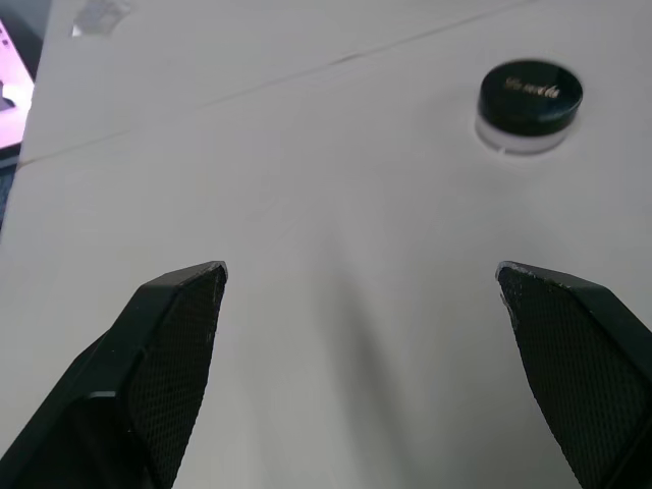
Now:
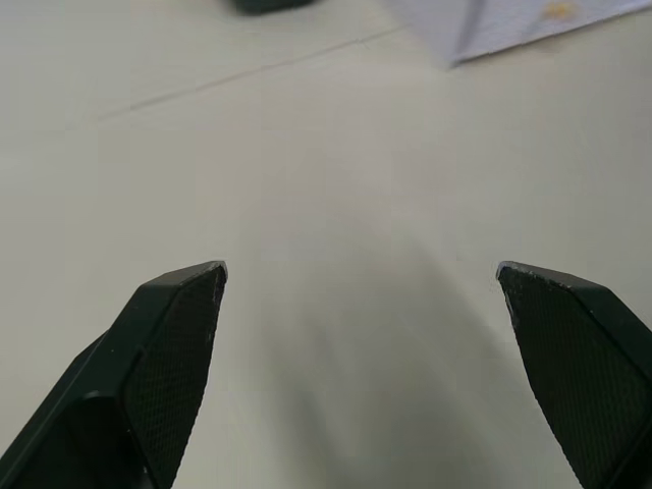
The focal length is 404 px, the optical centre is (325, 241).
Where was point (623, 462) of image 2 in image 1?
on the gripper
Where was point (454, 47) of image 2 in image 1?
out of view
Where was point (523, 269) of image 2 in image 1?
on the gripper
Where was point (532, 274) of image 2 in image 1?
on the gripper
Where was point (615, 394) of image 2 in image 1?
on the gripper
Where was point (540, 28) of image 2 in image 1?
out of view
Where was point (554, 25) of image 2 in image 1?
out of view
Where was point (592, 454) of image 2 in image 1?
on the gripper
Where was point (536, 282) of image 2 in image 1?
on the gripper
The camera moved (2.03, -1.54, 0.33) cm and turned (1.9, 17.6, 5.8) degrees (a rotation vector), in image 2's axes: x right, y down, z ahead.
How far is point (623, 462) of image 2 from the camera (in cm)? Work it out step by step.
In image 1: it moves with the camera, so can't triangulate
Estimated depth ≈ 6.0 cm
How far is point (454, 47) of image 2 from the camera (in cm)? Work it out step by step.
In image 1: out of view, so can't triangulate
Estimated depth ≈ 30.8 cm
